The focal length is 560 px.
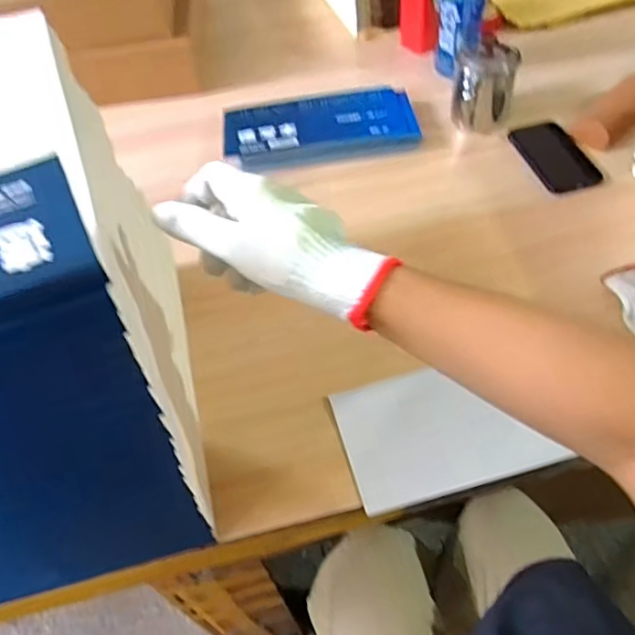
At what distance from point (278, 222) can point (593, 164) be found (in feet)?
2.00

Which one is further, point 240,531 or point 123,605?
point 123,605

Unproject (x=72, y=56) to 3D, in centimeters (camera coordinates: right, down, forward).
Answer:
(-36.8, -38.9, 91.9)

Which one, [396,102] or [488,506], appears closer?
[488,506]

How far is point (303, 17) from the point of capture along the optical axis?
1143mm

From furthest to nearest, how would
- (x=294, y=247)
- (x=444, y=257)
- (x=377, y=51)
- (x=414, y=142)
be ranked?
(x=377, y=51) > (x=414, y=142) > (x=444, y=257) > (x=294, y=247)

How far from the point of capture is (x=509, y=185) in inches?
29.96

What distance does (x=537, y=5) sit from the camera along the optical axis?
1.08 meters

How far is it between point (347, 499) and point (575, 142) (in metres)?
0.62

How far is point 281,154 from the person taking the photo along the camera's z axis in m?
0.82

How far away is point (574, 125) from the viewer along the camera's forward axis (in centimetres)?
83.5

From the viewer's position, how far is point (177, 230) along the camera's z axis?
0.36m

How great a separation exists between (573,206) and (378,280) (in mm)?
516

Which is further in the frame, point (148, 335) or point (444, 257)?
point (444, 257)

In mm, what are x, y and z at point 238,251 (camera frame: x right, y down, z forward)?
(-48, -39, 354)

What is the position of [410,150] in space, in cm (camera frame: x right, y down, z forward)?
(13.2, -22.9, 81.3)

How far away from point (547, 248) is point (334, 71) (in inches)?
22.92

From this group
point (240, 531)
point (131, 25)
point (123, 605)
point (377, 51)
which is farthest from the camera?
point (123, 605)

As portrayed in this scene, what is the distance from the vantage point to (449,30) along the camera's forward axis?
913mm

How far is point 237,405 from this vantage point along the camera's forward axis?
596 mm

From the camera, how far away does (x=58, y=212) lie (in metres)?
0.30

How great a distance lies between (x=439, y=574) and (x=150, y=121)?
0.80 metres

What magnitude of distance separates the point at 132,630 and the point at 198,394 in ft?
2.89
